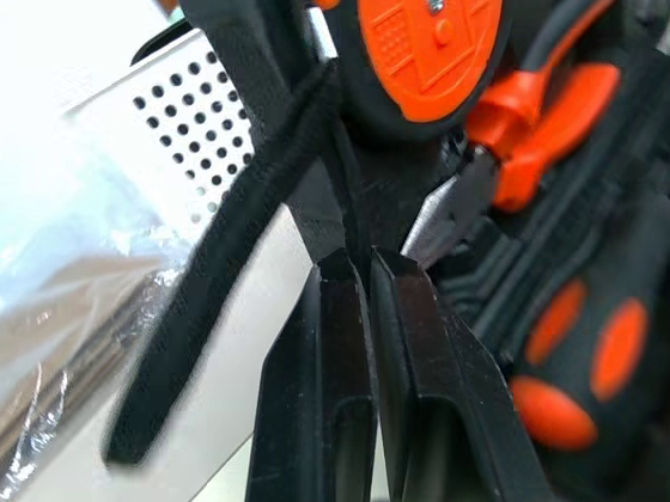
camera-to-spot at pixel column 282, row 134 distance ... 7.1 cm
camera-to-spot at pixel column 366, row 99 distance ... 8.0 cm
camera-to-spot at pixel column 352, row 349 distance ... 6.6 cm
